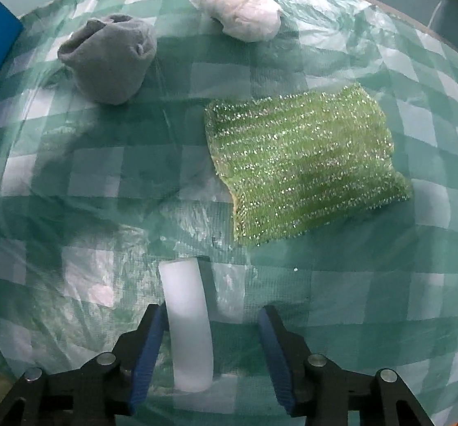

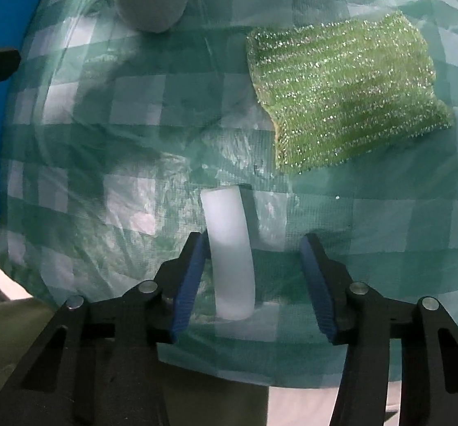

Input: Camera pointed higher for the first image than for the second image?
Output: yes
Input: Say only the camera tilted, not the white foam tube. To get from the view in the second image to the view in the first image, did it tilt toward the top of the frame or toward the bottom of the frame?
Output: toward the top of the frame
